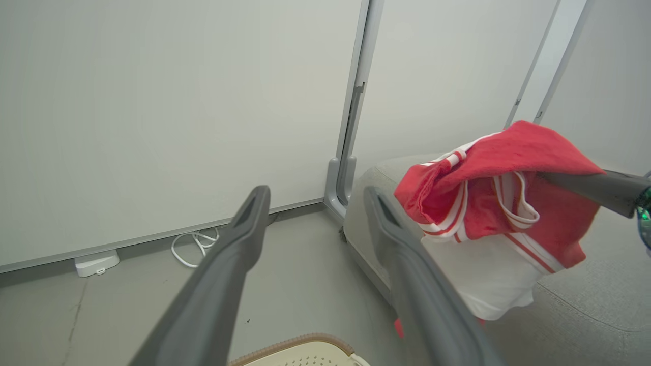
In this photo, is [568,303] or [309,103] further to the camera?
[309,103]

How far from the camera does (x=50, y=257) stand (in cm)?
55.8

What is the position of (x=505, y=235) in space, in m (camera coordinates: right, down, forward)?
(0.151, 0.050, 0.204)

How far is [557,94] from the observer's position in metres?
1.188

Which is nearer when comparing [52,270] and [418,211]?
[418,211]

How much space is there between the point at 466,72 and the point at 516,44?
0.337 m

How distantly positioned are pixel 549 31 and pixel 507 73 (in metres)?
0.286

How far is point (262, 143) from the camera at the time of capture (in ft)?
2.342

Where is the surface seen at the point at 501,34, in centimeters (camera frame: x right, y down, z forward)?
(73.4, -58.7, 100.4)

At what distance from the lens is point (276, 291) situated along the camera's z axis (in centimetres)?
65.2

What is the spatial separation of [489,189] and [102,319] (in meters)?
0.773

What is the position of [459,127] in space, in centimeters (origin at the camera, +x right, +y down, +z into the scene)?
(63.4, -22.7, 117.3)

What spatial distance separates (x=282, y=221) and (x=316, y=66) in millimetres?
538

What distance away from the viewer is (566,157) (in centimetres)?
16.3

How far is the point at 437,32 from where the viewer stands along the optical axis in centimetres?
84.0

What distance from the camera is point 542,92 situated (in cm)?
121.9

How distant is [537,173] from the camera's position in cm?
18.3

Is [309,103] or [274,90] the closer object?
[274,90]

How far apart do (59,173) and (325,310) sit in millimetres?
676

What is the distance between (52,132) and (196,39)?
13.52 inches

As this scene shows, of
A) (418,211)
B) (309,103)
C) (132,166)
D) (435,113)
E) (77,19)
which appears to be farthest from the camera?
(435,113)

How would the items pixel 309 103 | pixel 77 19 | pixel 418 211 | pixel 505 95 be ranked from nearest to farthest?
1. pixel 418 211
2. pixel 77 19
3. pixel 309 103
4. pixel 505 95

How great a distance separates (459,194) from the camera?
8.04 inches
